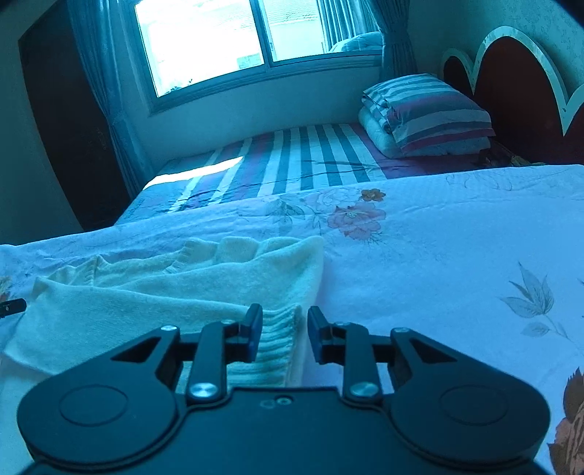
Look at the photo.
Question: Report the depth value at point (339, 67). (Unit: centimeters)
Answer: Maybe 141 centimeters.

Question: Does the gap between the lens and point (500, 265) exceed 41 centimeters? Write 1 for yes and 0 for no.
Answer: 0

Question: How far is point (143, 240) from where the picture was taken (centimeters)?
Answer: I'd say 31 centimeters.

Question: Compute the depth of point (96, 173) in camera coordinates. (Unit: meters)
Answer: 1.78 meters from the camera.

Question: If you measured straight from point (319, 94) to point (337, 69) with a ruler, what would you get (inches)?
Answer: Straight line: 8 inches.

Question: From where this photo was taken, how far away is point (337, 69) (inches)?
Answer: Looks like 56 inches.

